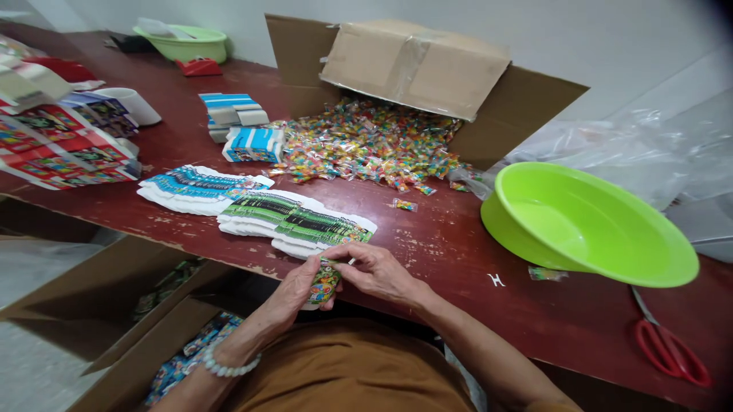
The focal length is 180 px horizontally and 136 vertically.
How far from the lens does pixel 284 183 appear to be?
0.464m

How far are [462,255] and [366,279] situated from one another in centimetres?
27.7

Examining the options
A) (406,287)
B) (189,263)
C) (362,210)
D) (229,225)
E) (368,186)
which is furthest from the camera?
(189,263)

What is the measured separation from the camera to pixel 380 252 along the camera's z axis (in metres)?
0.245

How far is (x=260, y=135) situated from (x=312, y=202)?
30.3cm

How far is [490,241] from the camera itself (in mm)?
438

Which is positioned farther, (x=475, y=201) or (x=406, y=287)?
(x=475, y=201)

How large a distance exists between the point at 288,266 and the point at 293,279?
117mm

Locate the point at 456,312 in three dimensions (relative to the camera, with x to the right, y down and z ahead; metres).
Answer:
(0.115, 0.181, 0.226)

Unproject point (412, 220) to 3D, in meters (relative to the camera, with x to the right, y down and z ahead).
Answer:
(0.116, 0.054, 0.438)

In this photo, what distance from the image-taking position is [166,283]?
0.814 m

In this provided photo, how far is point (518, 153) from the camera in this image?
0.506 metres

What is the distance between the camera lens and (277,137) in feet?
1.631

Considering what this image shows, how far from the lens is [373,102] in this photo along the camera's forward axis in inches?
22.24

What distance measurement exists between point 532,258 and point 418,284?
351 millimetres

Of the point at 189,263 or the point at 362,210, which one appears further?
the point at 189,263

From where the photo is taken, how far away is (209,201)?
1.250 ft

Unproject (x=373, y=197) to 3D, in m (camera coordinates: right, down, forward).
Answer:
(0.021, -0.023, 0.474)

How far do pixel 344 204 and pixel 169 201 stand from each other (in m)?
0.354

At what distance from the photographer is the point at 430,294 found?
23.3cm

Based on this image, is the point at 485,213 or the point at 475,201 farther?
the point at 475,201

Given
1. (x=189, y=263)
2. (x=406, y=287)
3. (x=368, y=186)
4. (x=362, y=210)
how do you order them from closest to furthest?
(x=406, y=287), (x=362, y=210), (x=368, y=186), (x=189, y=263)

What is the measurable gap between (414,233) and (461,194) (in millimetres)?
242
